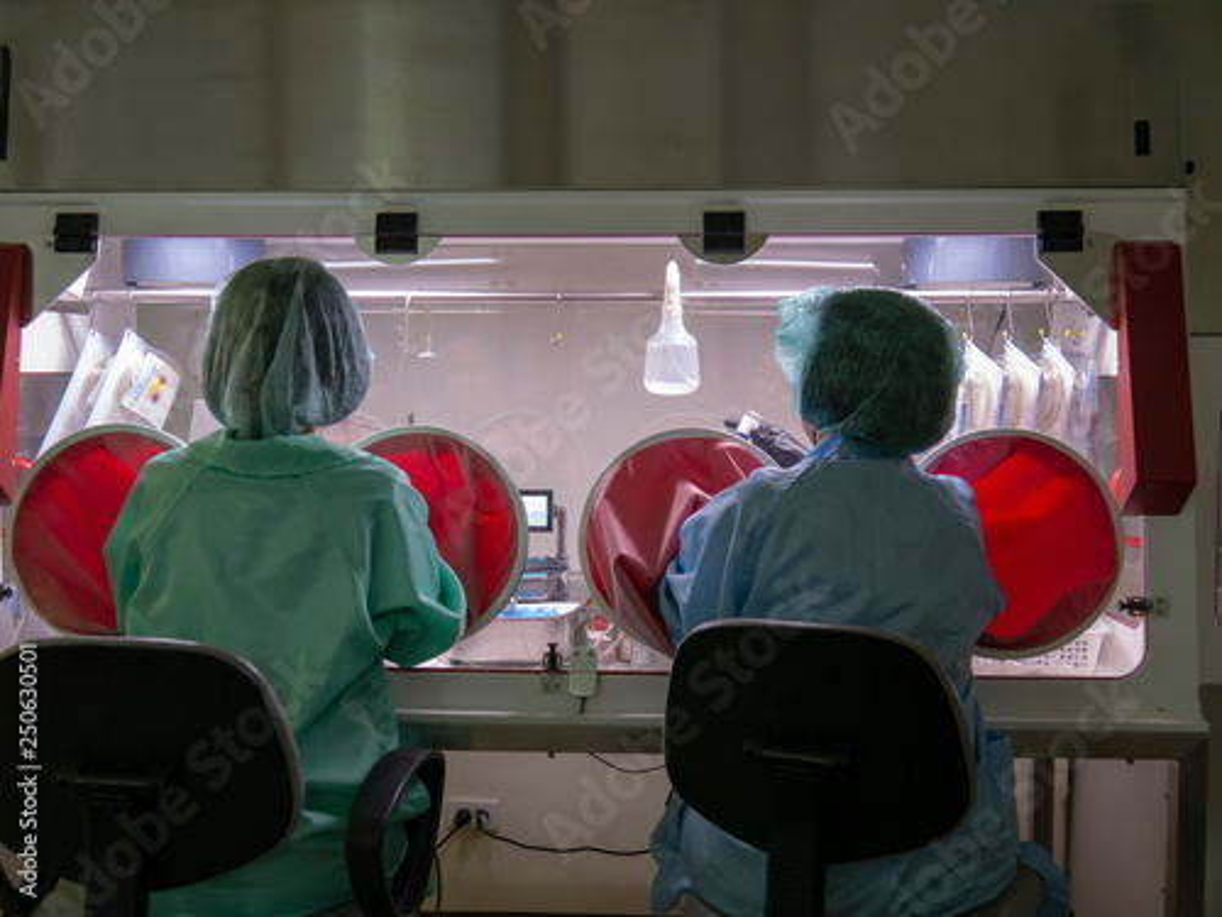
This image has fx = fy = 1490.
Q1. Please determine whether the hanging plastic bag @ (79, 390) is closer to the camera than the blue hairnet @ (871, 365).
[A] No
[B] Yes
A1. A

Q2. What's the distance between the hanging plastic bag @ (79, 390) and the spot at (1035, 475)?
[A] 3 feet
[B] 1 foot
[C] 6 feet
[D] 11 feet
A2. C

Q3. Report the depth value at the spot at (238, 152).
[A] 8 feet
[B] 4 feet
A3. A

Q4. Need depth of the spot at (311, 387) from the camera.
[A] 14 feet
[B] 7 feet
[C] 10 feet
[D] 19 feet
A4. B

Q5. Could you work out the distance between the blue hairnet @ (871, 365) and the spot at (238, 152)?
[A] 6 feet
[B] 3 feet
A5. B

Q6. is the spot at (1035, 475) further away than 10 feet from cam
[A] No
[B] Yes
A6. A

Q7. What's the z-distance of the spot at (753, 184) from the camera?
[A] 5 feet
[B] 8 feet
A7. B

